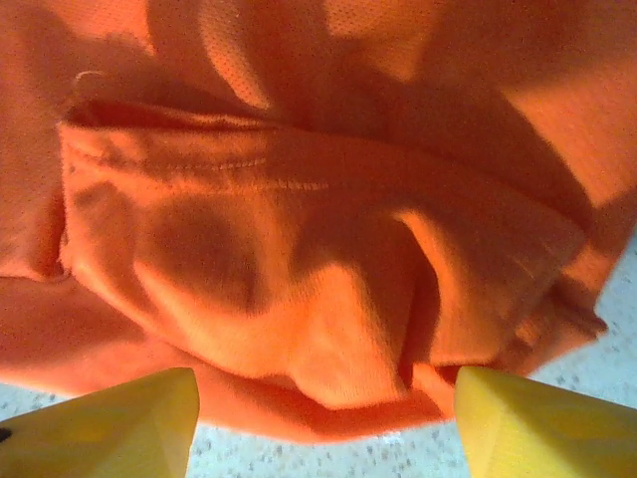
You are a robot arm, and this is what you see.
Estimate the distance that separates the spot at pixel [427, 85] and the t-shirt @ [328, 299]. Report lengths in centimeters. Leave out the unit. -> 6.6
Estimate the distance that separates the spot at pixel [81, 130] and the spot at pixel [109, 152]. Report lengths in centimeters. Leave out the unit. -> 0.9
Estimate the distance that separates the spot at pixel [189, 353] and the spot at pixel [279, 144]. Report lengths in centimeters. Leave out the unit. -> 7.4
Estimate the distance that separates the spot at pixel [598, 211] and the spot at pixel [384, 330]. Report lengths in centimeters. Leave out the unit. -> 7.0
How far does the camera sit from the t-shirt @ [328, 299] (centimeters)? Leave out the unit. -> 10.7
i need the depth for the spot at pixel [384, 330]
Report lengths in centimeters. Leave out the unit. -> 10.3
